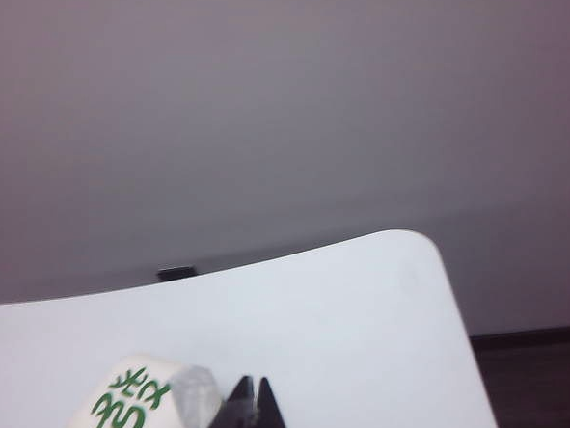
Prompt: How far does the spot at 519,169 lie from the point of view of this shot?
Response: 76.2 cm

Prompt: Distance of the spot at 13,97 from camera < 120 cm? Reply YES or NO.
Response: YES

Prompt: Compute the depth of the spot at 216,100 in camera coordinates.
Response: 73.8 cm

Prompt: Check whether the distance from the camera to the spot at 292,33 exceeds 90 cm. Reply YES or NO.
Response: NO

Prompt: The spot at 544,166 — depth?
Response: 75.4 cm

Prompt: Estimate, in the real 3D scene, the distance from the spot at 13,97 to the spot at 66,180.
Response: 17.4 cm

